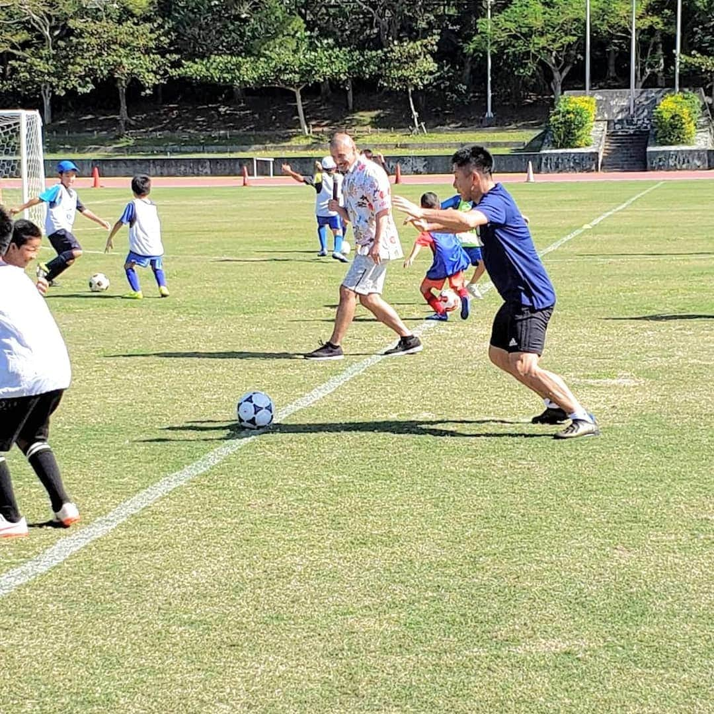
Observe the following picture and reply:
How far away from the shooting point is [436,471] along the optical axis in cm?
692

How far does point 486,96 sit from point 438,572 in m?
75.1

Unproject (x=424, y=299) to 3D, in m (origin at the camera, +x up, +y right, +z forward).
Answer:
(0.69, 0.81, 14.27)

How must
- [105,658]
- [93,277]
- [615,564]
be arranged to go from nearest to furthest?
[105,658], [615,564], [93,277]

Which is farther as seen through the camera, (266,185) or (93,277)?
(266,185)

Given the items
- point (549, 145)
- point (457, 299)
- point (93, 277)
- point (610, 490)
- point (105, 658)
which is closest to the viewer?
point (105, 658)

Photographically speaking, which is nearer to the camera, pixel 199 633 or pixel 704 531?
pixel 199 633

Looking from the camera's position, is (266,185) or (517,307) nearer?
(517,307)

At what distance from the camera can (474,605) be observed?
489 centimetres

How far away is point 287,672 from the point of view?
430cm

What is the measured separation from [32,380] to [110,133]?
7655 cm

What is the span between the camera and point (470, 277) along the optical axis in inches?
685

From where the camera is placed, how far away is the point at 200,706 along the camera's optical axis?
404cm

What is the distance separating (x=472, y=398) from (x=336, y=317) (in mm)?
2431

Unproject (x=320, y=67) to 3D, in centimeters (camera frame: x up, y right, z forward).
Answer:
(1763, -220, 7244)

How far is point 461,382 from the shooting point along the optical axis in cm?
952

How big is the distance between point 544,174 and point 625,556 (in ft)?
149

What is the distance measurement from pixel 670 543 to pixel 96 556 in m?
2.70

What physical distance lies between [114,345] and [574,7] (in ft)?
208

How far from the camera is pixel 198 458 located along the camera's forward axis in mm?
7273

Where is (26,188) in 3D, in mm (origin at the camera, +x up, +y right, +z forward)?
(3704, -7241, 26062)

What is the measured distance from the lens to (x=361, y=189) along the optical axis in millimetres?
10680

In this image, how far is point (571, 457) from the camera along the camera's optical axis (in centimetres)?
717
